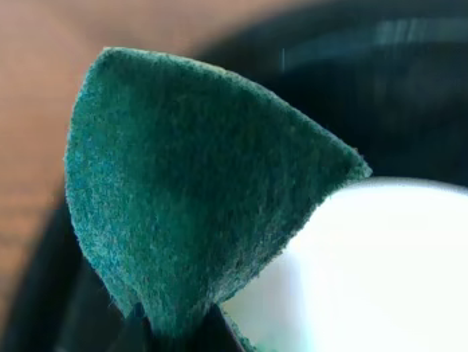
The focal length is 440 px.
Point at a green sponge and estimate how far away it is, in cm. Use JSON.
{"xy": [205, 167], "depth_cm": 8.4}
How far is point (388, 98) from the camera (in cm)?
19.2
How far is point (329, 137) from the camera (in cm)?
8.6
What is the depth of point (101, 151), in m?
0.09
